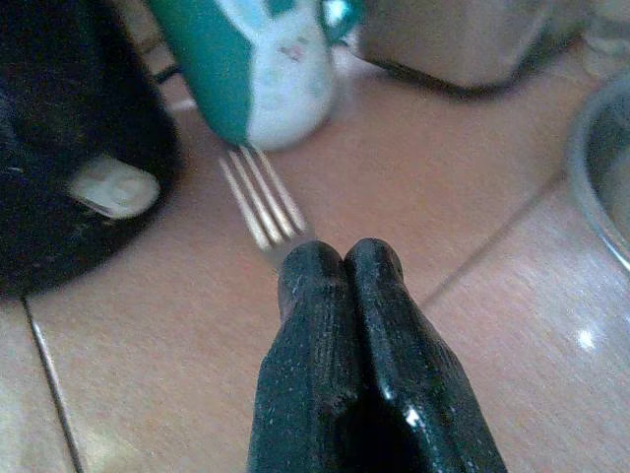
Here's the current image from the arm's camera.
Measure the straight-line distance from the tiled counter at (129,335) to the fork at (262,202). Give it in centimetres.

8.2 centimeters

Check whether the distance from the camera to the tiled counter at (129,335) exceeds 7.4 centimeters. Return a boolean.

true

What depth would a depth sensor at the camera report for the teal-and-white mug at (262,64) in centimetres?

16.9 centimeters

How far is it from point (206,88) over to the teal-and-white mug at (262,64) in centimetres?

3.4 centimeters

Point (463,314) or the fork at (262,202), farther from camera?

the fork at (262,202)

